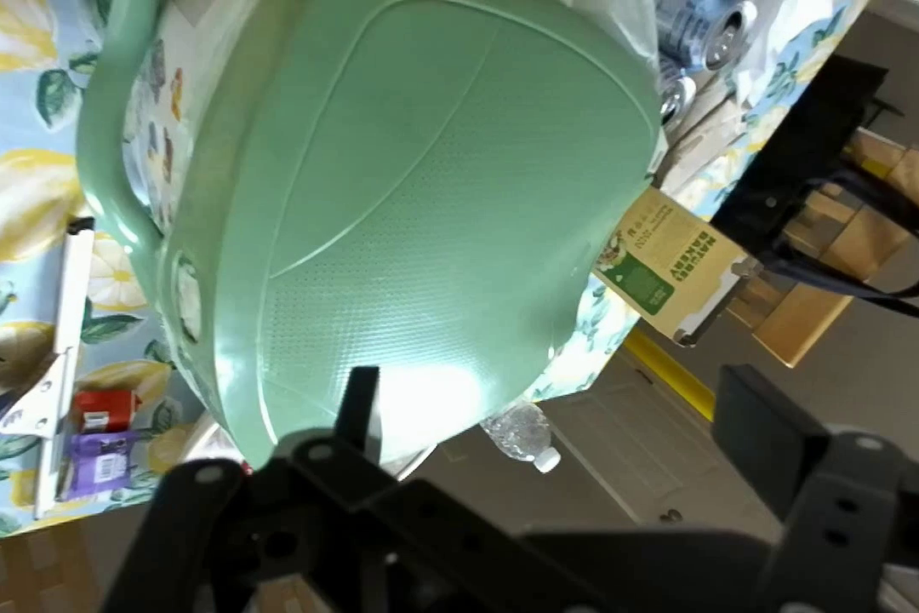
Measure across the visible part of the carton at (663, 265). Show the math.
True span ≈ 13.5 cm
Edge pixels: (634, 310), (696, 216)
Span in the image = sqrt((696 - 634)^2 + (310 - 216)^2) = 113 px
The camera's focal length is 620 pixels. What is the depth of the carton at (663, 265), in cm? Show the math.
Depth = focal length * true span / span in the image = 620 * 13.5 / 113 = 74.1 cm
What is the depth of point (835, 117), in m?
0.966
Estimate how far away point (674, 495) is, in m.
2.459
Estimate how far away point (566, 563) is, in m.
0.088
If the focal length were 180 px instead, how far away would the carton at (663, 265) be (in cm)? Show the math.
Depth = focal length * true span / span in the image = 180 * 13.5 / 113 = 21.5 cm
